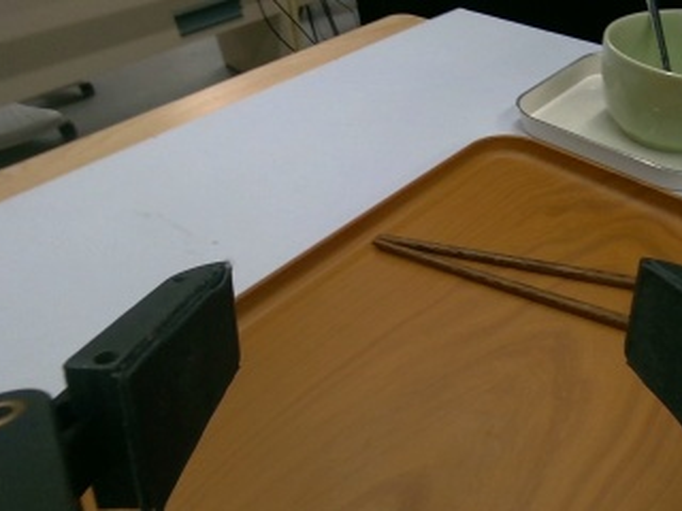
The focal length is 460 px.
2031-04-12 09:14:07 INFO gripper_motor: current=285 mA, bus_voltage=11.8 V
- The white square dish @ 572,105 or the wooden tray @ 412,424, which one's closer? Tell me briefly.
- The wooden tray is nearer.
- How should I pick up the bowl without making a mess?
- Keep it upright and grip it gently, minding the utensil sticking out of it.
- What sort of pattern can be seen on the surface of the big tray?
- It has a curving wood grain with slightly darker streaks.
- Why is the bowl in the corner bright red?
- It's actually pale green.
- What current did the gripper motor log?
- 285 mA
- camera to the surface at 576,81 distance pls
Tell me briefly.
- About 38.3 centimetres from the camera.
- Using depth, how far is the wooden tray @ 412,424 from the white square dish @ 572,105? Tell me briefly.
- I'd say 30.6 centimetres.
